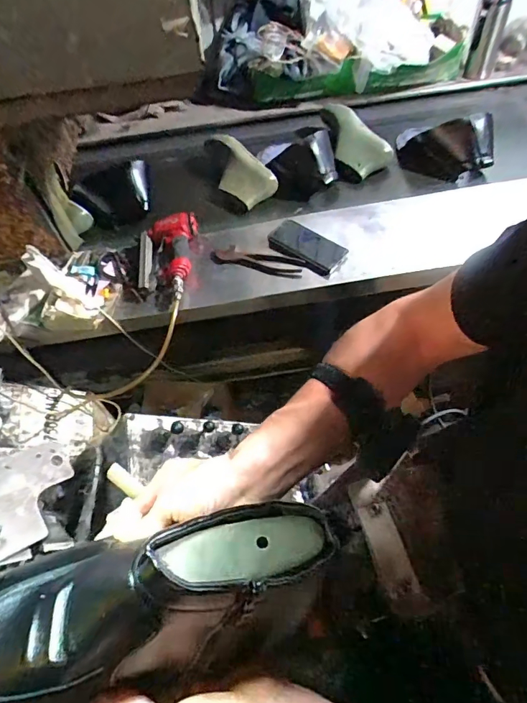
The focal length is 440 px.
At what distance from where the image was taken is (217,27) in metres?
1.260

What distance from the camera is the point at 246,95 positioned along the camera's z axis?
1.318 metres

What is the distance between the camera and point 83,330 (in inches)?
37.54

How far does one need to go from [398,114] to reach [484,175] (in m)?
0.317

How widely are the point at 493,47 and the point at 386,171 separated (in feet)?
1.752

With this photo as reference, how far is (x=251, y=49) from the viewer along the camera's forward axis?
4.113ft

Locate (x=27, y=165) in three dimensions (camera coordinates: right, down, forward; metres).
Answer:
(-0.488, -0.384, 0.909)

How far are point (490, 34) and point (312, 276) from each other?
86.0 centimetres

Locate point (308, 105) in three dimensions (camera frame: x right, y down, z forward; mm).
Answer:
(131, -719, 1284)

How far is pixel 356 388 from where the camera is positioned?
0.441 m

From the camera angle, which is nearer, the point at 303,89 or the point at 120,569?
the point at 120,569

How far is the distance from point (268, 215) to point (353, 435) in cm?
82.9

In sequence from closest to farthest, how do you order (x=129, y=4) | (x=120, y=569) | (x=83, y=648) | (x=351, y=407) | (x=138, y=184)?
(x=83, y=648) → (x=120, y=569) → (x=351, y=407) → (x=129, y=4) → (x=138, y=184)

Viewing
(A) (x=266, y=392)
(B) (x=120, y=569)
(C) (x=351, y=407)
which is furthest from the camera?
(A) (x=266, y=392)

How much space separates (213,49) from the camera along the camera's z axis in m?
1.278

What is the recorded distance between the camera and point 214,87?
1326 mm

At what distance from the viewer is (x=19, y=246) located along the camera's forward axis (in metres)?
1.026

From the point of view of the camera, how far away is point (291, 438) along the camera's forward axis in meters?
0.408

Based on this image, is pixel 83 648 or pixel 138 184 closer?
pixel 83 648

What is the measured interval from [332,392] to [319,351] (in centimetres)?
109.4

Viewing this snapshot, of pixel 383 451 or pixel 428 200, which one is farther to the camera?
pixel 428 200

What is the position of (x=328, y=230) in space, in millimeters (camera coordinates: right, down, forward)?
(149, -277, 1004)

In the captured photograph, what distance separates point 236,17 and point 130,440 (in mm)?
1188
